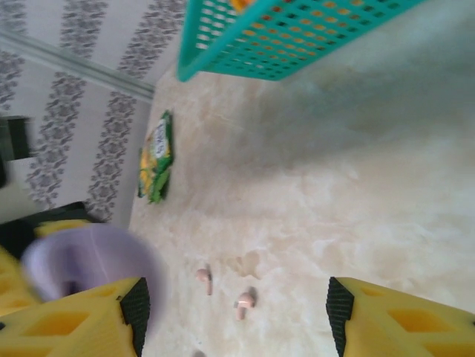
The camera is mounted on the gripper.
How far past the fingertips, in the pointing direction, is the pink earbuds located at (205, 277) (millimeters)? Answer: ~200 millimeters
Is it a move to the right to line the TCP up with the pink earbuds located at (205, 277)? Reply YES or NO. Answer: NO
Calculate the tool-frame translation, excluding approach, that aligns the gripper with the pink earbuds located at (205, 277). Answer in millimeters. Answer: 39 millimeters left; 186 millimeters down
